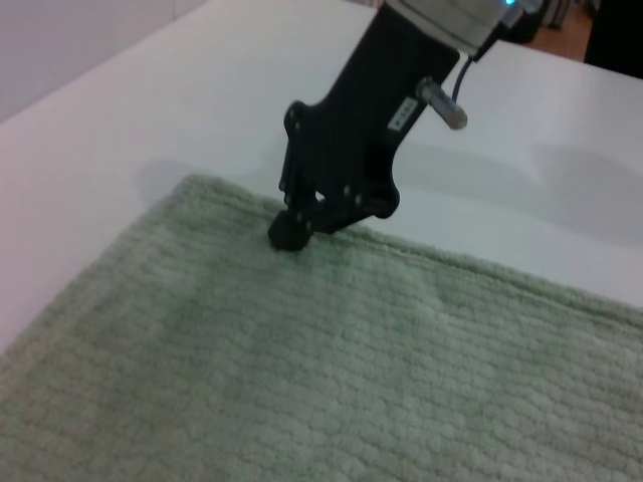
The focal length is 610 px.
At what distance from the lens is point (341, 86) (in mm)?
312

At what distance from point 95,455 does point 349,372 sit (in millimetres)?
119

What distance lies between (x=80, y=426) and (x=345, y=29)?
0.52 m

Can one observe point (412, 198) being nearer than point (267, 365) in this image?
No

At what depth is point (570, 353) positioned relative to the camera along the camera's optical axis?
1.079ft

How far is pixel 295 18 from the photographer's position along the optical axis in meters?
0.66

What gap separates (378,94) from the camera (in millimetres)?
298

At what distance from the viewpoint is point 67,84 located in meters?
0.49

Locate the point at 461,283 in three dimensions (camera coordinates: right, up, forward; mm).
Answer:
(86, -24, 361)

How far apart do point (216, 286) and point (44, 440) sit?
113 mm

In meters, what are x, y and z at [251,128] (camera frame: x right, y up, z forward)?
(-0.049, 0.090, 0.475)

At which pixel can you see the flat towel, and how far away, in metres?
[301,382], 0.292 metres

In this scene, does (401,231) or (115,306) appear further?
(401,231)

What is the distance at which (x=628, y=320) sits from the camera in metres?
0.35

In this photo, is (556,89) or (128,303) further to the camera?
(556,89)

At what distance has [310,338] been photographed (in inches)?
12.34

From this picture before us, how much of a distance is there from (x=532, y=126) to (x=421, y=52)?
0.30m

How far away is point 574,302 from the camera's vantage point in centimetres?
35.6
